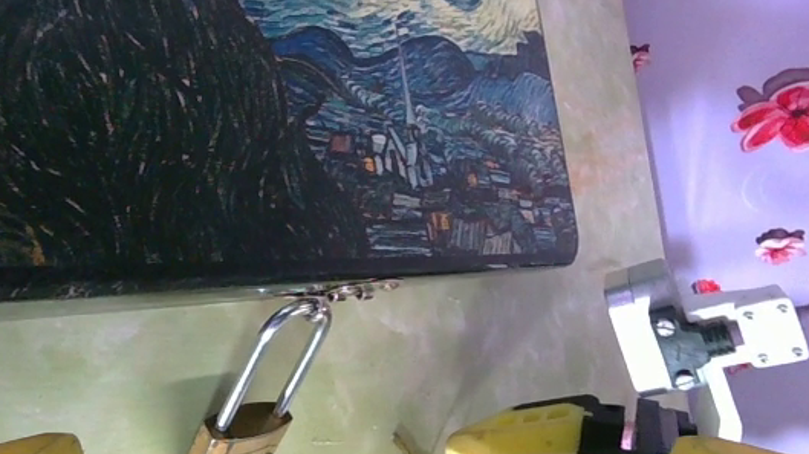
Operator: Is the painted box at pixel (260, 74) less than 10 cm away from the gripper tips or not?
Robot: yes
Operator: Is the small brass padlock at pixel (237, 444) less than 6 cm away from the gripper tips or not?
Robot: no
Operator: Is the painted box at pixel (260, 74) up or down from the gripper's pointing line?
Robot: up
